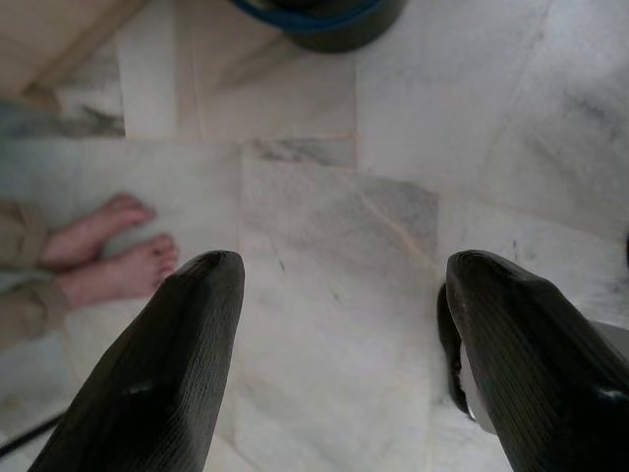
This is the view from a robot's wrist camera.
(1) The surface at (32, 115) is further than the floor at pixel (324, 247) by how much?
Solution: About 18.9 centimeters.
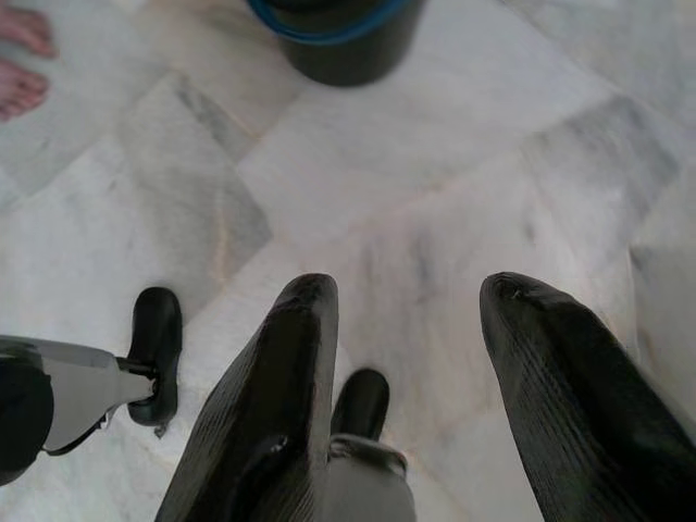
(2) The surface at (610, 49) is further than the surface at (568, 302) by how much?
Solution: About 62.6 centimeters.
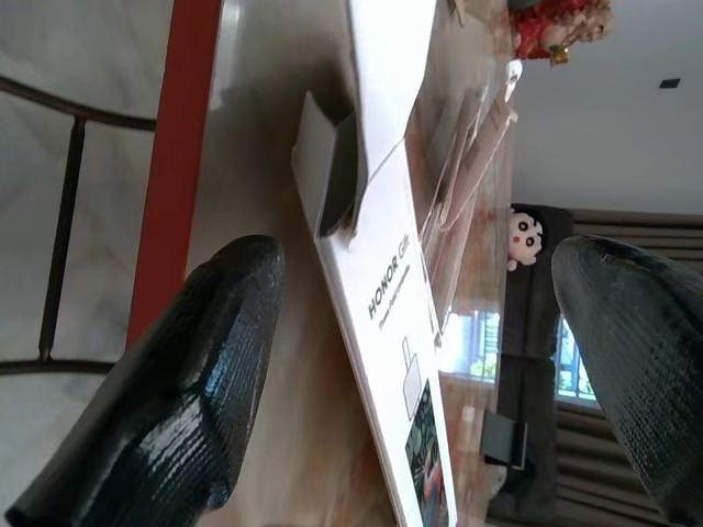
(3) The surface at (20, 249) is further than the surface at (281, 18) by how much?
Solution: About 65.5 centimeters.
